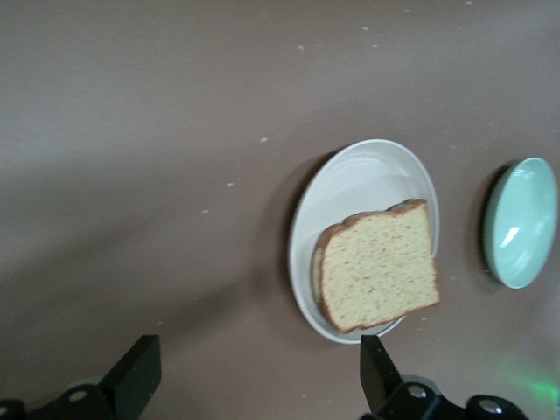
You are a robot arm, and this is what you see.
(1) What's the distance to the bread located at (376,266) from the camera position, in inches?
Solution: Roughly 13.0 in from the viewpoint.
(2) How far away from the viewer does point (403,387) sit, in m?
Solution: About 0.107 m.
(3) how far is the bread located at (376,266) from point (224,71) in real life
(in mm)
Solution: Straight line: 222 mm.
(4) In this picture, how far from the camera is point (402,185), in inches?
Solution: It's about 14.5 in away.
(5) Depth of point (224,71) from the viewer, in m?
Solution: About 0.258 m from the camera.
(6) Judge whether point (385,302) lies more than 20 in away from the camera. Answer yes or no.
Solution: no
